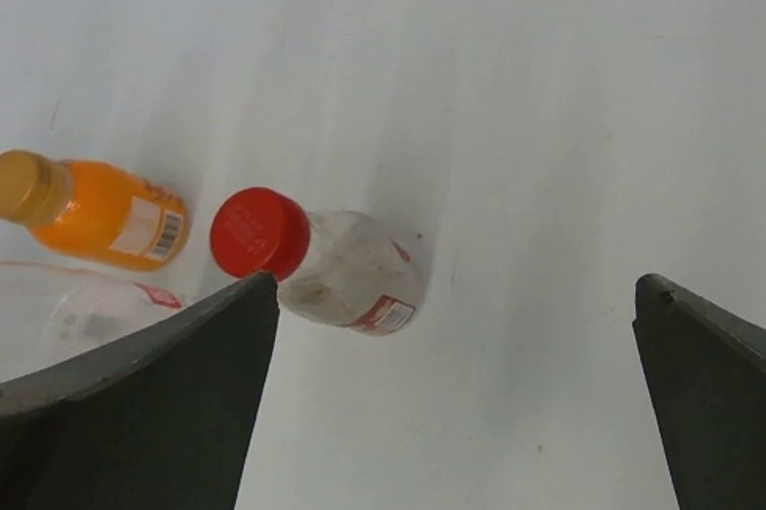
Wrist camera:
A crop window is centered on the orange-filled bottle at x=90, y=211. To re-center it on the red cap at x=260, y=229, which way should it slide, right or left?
Right.
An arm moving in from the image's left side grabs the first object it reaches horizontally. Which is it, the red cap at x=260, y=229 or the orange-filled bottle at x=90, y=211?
The orange-filled bottle.
